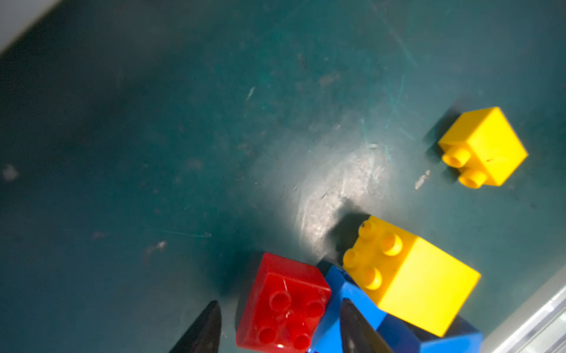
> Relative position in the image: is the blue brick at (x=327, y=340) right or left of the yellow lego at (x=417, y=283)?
left
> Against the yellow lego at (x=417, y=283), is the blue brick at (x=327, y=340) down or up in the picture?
down
